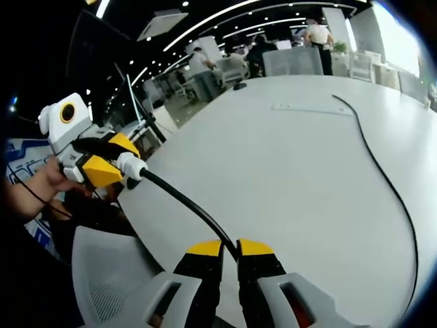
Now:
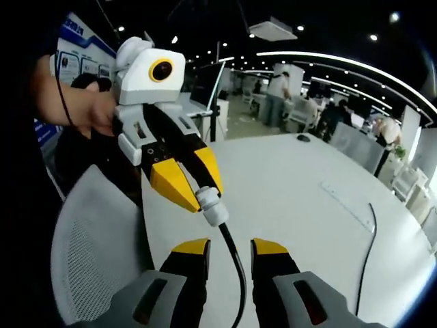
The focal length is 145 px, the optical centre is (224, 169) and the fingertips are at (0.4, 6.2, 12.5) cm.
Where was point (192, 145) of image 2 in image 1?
[107, 139]
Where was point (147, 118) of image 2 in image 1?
[76, 148]
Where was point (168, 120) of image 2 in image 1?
[89, 139]
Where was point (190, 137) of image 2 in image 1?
[105, 137]
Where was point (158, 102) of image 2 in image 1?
[79, 134]
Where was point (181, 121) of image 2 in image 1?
[98, 133]
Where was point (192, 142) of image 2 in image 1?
[107, 138]
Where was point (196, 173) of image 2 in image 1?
[114, 154]
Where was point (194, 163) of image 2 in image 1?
[111, 148]
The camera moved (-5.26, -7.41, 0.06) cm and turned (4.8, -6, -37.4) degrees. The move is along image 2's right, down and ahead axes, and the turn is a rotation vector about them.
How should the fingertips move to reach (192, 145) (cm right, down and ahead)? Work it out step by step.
In image 1: (107, 139)
Lens distortion: too large to triangulate
Depth ~ 13.7 cm
Right of the camera ~ -3.1 cm
Down from the camera ~ -2.4 cm
Offset = (right, down, depth) - fingertips = (-3.1, -2.4, 13.7) - (0.4, 6.2, 12.5) = (-3.5, -8.6, 1.2) cm
Between the fingers? no
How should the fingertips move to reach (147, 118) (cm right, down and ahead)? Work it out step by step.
In image 1: (76, 148)
Lens distortion: too large to triangulate
Depth ~ 14.9 cm
Right of the camera ~ -9.3 cm
Down from the camera ~ -6.2 cm
Offset = (right, down, depth) - fingertips = (-9.3, -6.2, 14.9) - (0.4, 6.2, 12.5) = (-9.7, -12.4, 2.4) cm
Between the fingers? no
